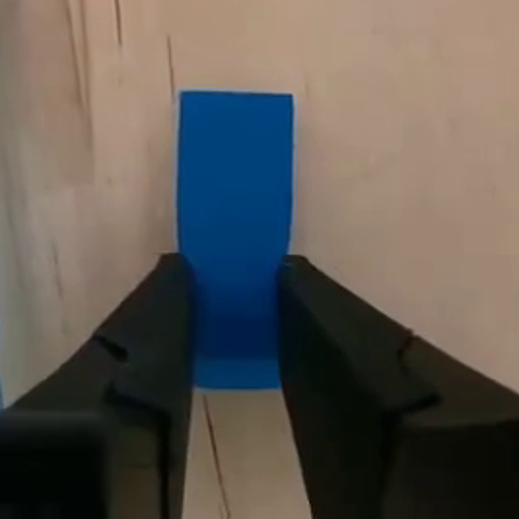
how long is the small blue eraser actually, not in the image
I need it in metres. Reply in plain English.
The span of the small blue eraser along its longest direction is 0.042 m.
